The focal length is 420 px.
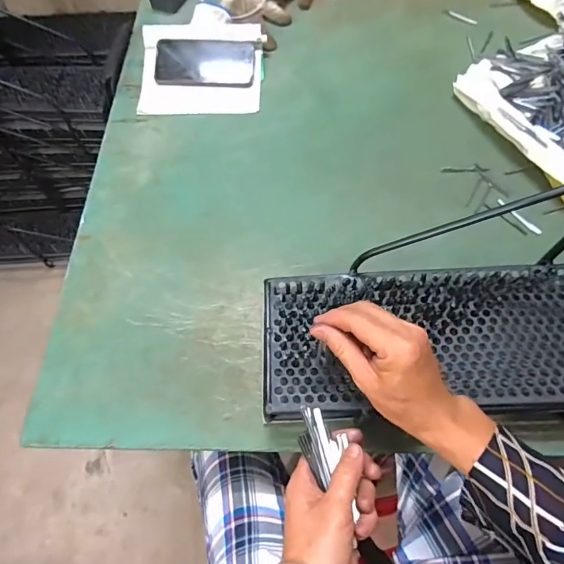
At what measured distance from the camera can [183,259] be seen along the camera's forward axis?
0.553m

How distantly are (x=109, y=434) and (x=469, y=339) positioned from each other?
388 mm

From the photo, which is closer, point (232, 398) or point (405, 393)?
point (405, 393)

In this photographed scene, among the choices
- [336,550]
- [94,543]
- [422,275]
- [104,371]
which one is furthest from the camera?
[94,543]

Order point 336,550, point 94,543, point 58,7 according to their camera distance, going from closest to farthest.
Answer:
point 336,550 < point 94,543 < point 58,7

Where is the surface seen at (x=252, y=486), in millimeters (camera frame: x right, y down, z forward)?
(-36, 252, 513)

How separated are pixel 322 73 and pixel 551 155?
0.372 m

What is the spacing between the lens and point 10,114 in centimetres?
99.3

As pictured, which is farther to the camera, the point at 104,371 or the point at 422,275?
the point at 104,371

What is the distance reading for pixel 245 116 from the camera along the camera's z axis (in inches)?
26.23

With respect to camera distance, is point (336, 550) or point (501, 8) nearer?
point (336, 550)

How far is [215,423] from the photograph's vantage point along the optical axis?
1.473ft

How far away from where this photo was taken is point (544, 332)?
16.43 inches

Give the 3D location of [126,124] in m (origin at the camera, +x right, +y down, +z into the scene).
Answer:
(-0.251, -0.255, 0.671)

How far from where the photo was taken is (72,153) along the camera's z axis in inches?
43.73

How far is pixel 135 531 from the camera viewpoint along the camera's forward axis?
0.940m

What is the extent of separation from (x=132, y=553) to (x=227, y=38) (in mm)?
1067

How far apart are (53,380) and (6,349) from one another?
0.828 meters

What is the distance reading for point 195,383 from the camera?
18.47 inches

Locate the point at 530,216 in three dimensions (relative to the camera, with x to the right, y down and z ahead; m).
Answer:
(0.333, -0.087, 0.556)

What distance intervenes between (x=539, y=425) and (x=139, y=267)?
500 millimetres

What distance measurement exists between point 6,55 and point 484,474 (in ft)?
4.249

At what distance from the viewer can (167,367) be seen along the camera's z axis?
1.563ft
